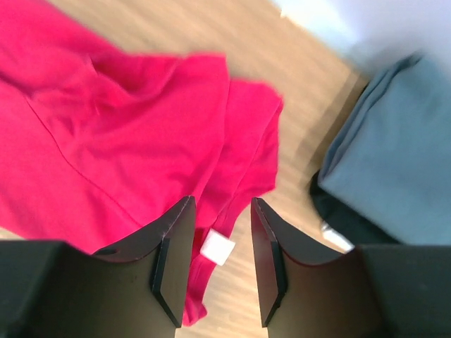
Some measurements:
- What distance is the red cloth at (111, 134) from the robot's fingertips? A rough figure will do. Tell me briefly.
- Roughly 16 cm.
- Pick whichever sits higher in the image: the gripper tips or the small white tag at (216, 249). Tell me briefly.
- In the image, the gripper tips appear higher than the small white tag at (216, 249).
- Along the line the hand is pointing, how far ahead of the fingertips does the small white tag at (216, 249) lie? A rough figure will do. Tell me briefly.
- Roughly 3 cm.
